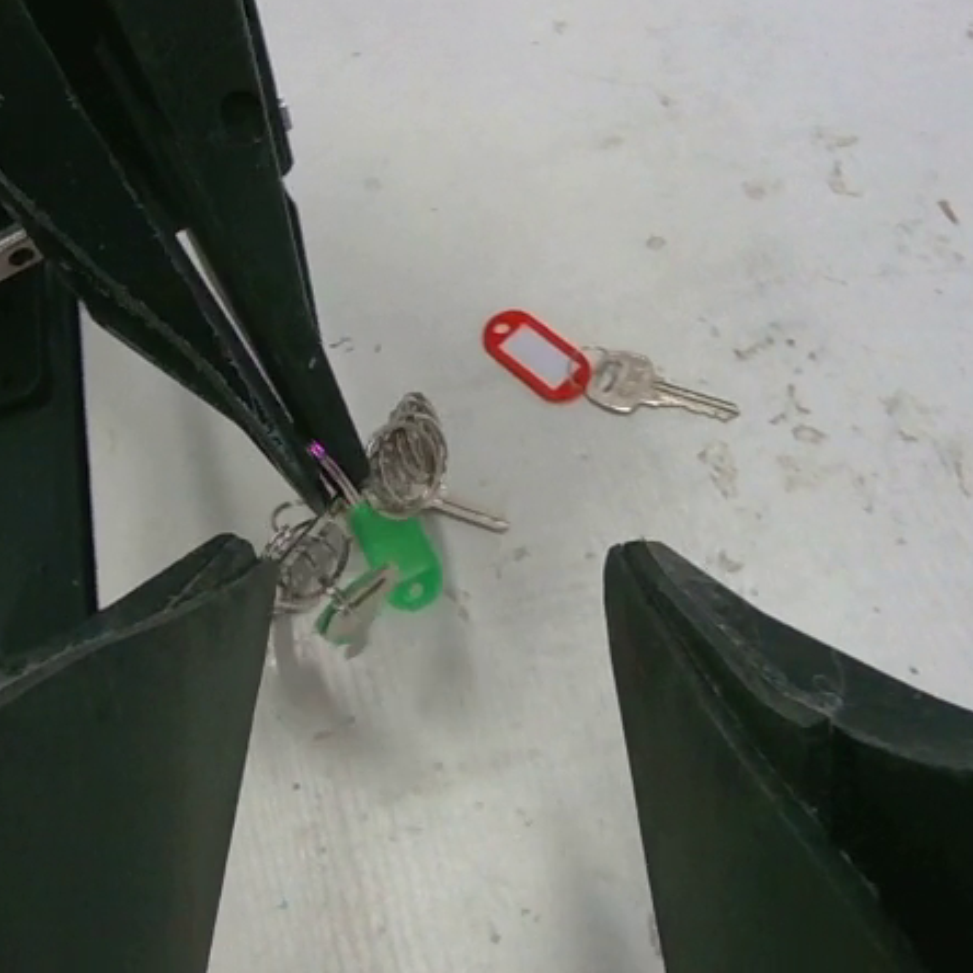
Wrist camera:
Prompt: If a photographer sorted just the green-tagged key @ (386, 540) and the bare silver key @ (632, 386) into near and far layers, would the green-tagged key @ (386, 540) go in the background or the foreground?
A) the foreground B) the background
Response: A

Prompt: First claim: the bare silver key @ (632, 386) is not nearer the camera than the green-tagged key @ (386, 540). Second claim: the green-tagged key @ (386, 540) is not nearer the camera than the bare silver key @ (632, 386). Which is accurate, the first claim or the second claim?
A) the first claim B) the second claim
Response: A

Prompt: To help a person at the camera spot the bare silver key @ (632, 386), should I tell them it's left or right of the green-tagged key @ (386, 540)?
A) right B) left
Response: A

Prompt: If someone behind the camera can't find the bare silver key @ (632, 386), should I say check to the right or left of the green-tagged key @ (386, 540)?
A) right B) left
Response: A

